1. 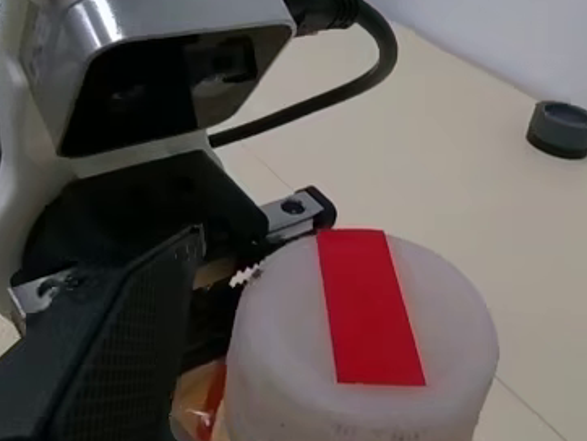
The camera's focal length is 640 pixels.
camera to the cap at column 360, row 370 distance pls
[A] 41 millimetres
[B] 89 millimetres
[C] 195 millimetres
[B] 89 millimetres
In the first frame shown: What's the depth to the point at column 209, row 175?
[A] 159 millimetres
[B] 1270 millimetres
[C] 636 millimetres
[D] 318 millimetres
[A] 159 millimetres
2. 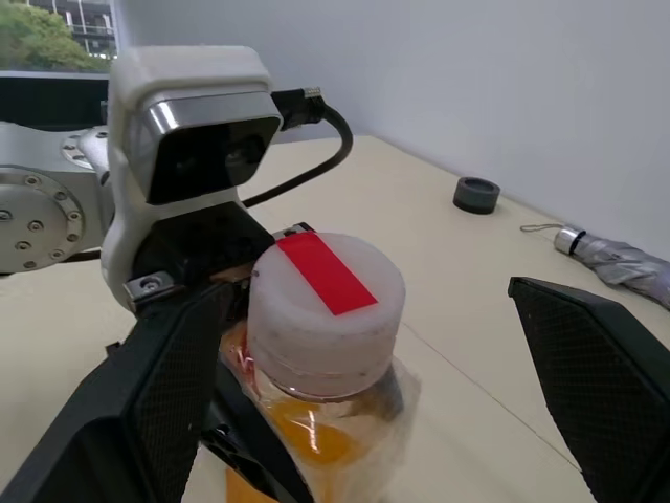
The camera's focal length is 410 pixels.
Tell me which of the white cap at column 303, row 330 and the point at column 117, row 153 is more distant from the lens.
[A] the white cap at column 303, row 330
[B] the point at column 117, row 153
[B] the point at column 117, row 153
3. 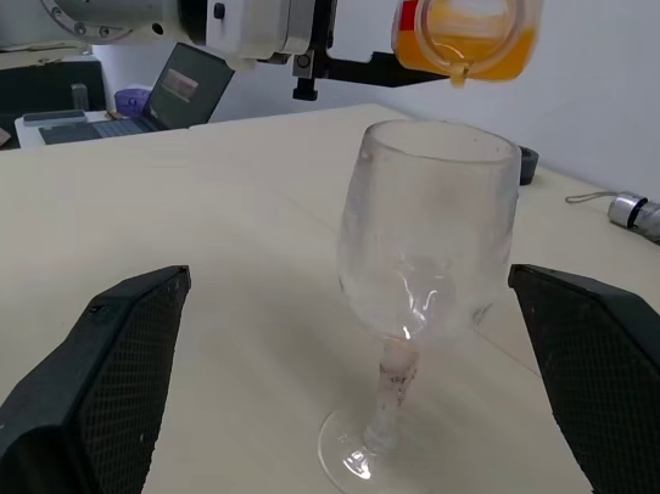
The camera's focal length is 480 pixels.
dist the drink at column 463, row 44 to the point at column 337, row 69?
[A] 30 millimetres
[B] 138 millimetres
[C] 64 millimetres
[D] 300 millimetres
[C] 64 millimetres
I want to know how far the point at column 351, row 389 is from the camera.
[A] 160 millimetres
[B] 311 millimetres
[B] 311 millimetres
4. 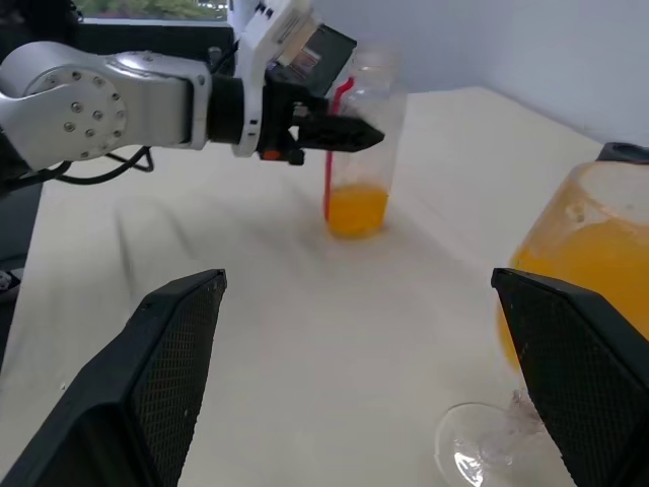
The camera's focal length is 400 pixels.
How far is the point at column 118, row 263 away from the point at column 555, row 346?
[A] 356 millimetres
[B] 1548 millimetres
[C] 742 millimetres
[A] 356 millimetres
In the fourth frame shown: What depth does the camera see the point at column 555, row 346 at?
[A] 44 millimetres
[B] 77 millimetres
[B] 77 millimetres
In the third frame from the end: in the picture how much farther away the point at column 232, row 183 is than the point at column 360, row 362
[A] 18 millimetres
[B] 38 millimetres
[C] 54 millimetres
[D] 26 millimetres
[C] 54 millimetres
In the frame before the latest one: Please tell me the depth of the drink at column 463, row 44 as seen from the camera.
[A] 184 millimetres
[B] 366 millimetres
[A] 184 millimetres
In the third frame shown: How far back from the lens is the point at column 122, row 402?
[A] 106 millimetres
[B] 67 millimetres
[B] 67 millimetres
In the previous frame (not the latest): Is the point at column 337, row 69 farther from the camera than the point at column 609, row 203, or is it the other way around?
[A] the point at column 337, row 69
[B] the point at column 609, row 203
[B] the point at column 609, row 203
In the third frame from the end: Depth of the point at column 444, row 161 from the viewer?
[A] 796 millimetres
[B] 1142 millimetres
[A] 796 millimetres
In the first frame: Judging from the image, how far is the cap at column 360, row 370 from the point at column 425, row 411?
10 millimetres
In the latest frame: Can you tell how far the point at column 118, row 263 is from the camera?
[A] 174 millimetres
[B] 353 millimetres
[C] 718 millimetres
[B] 353 millimetres
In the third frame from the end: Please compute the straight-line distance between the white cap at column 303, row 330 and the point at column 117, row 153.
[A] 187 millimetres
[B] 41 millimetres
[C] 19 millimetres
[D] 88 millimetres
[D] 88 millimetres
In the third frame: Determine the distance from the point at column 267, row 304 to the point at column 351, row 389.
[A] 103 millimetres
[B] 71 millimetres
[A] 103 millimetres
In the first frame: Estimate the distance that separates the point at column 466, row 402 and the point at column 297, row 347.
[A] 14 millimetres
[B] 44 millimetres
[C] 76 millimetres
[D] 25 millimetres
[D] 25 millimetres
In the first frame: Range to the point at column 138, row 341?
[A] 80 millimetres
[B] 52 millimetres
[A] 80 millimetres
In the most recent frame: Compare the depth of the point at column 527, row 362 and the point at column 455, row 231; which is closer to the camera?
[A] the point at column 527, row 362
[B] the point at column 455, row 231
[A] the point at column 527, row 362
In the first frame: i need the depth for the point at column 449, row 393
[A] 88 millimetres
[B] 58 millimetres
[A] 88 millimetres
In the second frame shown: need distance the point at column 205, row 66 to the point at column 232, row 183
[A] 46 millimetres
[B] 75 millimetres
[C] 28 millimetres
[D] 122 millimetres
[A] 46 millimetres
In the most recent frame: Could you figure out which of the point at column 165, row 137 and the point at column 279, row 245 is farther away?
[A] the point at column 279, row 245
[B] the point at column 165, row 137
[A] the point at column 279, row 245
